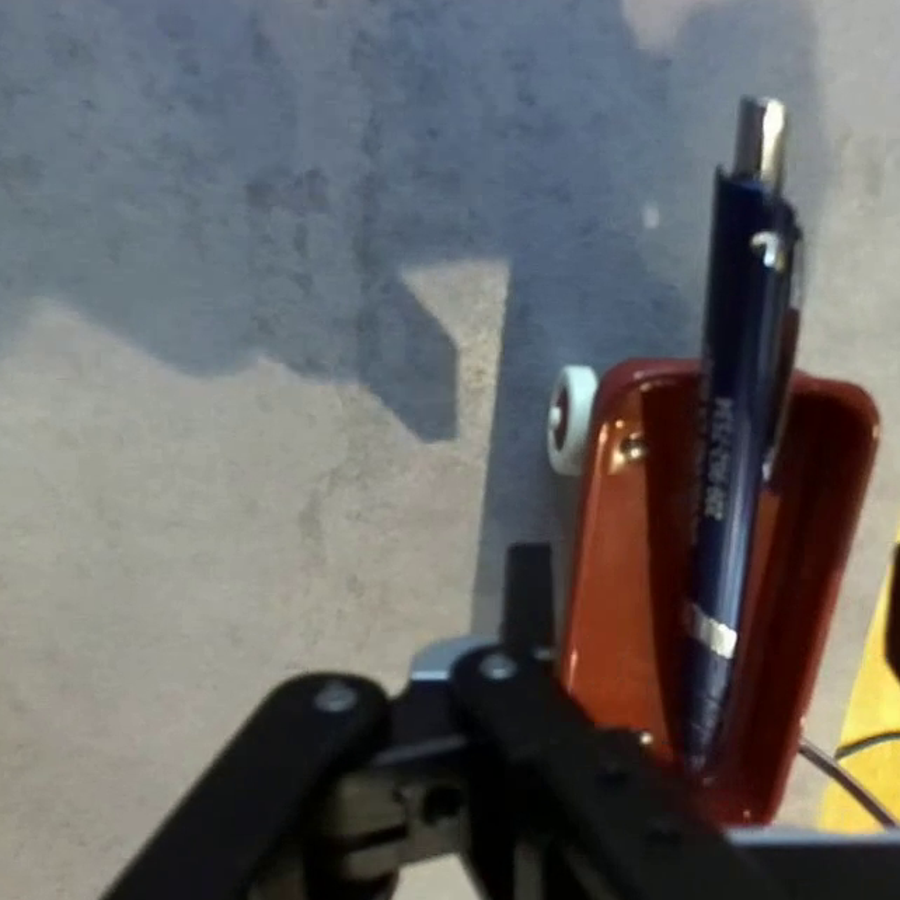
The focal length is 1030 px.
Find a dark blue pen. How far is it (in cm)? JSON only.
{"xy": [754, 243], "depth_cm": 14.5}
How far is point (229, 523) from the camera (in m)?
0.207
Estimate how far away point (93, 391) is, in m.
0.190
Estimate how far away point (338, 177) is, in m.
0.181
